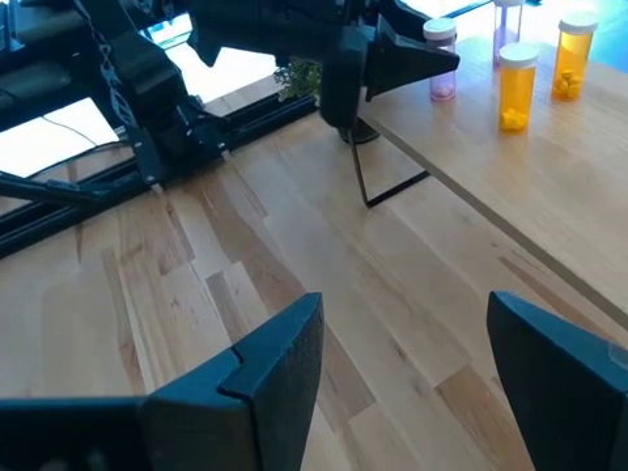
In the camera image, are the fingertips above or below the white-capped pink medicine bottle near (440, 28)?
The fingertips appear below the white-capped pink medicine bottle near (440, 28) in the camera image.
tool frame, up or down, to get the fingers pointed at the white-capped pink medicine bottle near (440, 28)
The gripper should go up.
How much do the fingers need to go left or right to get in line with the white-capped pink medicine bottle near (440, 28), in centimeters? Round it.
Probably 4 centimeters to the right.
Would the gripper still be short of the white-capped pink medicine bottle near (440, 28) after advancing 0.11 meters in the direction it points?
yep
